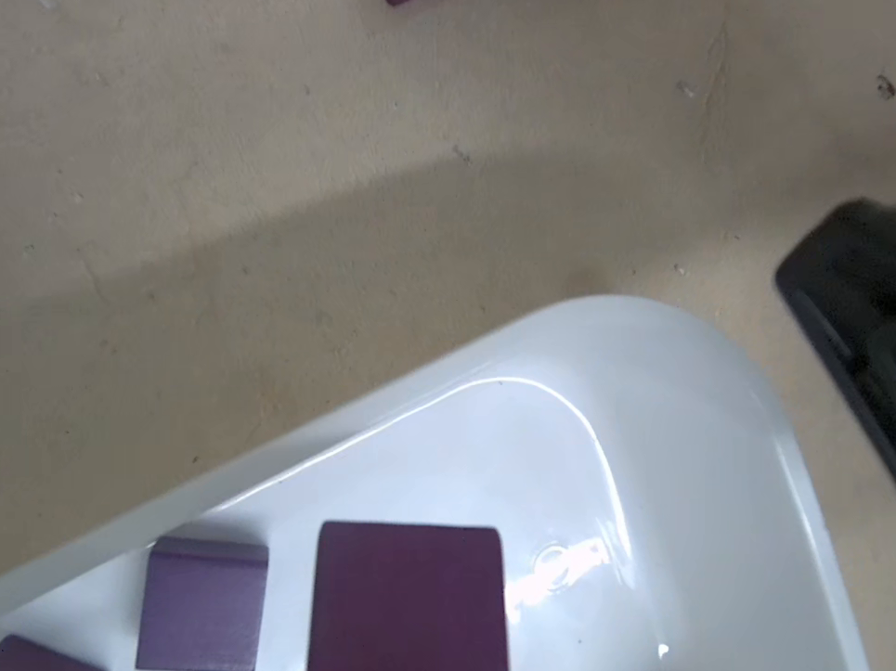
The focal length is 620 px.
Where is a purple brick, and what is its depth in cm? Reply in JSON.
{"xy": [205, 579], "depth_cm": 15.9}
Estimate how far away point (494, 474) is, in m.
0.19
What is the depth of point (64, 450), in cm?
16.7
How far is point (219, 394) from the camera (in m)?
0.17
